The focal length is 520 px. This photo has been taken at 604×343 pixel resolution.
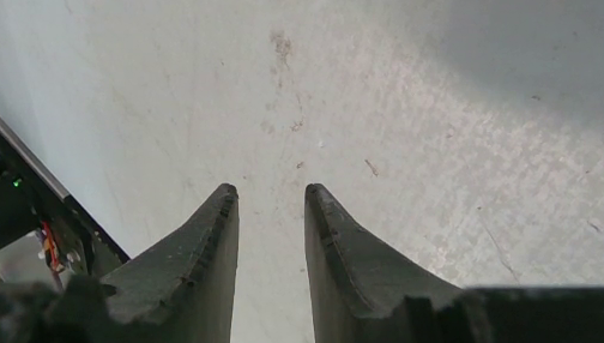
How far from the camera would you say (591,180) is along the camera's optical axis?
0.466ft

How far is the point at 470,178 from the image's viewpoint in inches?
6.56

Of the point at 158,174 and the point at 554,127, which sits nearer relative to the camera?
the point at 554,127

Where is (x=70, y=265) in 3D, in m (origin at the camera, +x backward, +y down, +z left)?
(-0.511, 0.094, 0.233)

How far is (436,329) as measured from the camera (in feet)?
0.139

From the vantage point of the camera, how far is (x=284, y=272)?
0.270 metres

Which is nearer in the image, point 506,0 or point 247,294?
point 506,0

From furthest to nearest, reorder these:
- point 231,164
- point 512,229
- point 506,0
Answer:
point 231,164
point 512,229
point 506,0

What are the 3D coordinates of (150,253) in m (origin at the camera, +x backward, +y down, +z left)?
(-0.094, 0.015, 0.028)

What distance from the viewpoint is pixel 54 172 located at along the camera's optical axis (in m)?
0.448

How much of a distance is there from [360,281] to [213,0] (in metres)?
0.158

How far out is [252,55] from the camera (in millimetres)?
205

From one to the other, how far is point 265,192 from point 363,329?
7.48 inches

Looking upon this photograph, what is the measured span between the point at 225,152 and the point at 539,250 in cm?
14.5

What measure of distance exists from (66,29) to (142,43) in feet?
0.273

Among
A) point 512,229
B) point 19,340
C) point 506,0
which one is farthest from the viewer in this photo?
point 512,229

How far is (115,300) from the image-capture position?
6.9 centimetres

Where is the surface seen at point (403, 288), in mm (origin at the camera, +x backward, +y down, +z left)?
(-76, 17, -14)

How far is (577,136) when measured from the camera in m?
0.139

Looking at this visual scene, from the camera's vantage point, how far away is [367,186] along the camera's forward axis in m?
0.199

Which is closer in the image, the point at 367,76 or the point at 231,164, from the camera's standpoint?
the point at 367,76

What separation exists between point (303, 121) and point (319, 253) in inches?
4.15

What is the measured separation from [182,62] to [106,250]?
260mm
